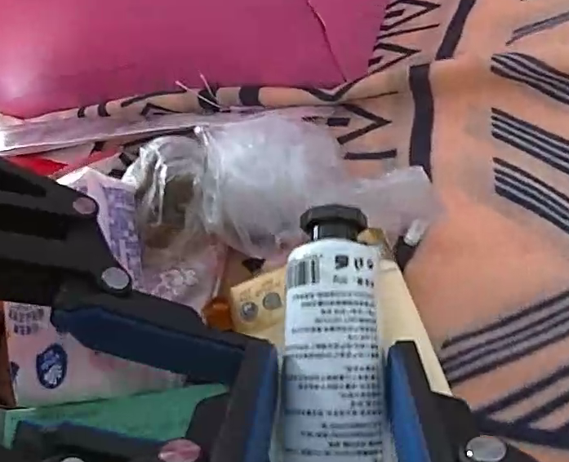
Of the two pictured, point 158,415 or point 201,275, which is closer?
point 158,415

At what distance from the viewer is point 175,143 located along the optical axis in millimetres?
170

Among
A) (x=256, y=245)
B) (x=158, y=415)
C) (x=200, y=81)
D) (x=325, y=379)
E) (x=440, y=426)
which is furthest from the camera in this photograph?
(x=200, y=81)

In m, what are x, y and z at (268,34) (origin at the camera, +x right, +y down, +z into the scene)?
(-0.007, -0.074, 0.180)

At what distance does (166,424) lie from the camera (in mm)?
138

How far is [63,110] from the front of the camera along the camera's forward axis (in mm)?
293

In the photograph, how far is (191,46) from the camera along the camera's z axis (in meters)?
0.20

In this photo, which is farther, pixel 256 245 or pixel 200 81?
pixel 200 81

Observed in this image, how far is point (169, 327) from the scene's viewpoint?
122 mm

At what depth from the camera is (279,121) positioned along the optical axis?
0.544ft

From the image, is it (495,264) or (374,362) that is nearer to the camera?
(374,362)

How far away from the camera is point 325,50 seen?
17.9cm

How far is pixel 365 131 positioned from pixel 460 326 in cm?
8.7

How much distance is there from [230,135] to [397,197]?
58 millimetres

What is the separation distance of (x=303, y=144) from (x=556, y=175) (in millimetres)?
87

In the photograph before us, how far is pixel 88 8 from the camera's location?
19.2 centimetres

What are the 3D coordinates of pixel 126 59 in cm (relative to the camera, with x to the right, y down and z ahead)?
(-7.7, -8.1, 22.2)

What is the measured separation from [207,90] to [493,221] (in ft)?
0.46

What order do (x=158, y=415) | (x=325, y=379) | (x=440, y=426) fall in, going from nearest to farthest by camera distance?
(x=440, y=426), (x=325, y=379), (x=158, y=415)

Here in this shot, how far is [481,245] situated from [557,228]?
0.085ft

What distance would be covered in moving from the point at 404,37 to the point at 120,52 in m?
0.13

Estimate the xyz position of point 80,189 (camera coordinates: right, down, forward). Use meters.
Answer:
(-0.065, -0.013, 0.151)

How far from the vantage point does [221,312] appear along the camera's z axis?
0.18 metres
